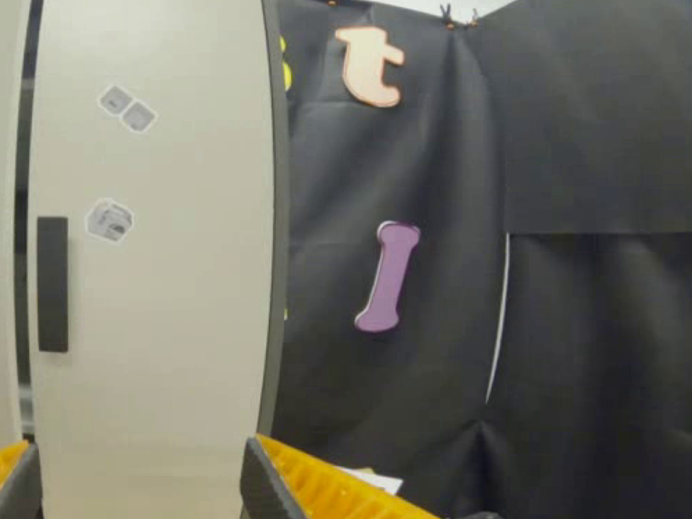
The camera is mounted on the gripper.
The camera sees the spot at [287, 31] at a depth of 105.9 cm.
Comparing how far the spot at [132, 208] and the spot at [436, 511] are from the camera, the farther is the spot at [436, 511].
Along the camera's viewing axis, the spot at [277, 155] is 44.9 cm out.
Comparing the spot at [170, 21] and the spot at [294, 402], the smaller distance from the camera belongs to the spot at [170, 21].
